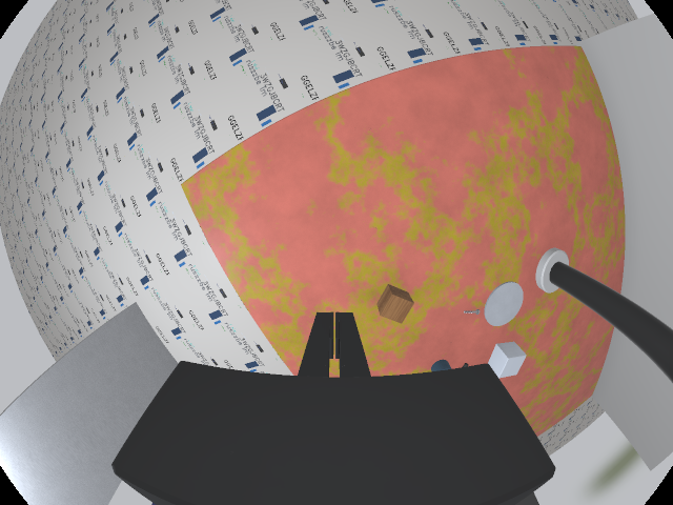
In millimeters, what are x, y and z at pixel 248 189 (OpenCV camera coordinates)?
(-131, -93, 345)

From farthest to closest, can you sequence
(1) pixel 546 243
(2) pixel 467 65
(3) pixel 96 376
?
(3) pixel 96 376
(1) pixel 546 243
(2) pixel 467 65

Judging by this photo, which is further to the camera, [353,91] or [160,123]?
[160,123]

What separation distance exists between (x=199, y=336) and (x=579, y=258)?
1.649 m

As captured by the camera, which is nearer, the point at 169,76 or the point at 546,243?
the point at 546,243

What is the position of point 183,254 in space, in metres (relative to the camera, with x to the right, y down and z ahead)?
(-0.768, 0.008, 1.081)

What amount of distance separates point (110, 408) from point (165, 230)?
992 mm

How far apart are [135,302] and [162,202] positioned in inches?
27.56

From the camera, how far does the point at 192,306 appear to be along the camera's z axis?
1163 millimetres

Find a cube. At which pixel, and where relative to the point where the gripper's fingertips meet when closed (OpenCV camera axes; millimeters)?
(507, 359), offset (330, 172, 250)

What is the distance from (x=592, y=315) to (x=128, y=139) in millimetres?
2057

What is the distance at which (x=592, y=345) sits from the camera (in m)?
0.436

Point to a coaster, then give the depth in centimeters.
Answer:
[504, 303], 38.6 centimeters

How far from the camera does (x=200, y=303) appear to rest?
1155 millimetres

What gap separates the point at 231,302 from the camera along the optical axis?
3.758 ft

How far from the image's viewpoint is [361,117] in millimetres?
313

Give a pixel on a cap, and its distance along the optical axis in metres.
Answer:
[441,365], 0.410 metres

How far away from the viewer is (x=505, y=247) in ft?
1.182

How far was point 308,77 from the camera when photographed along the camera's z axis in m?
0.853

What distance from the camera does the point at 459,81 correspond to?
288 mm

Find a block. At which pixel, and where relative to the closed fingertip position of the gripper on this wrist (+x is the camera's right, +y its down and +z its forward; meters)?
(394, 303), offset (0.086, 0.041, 0.231)
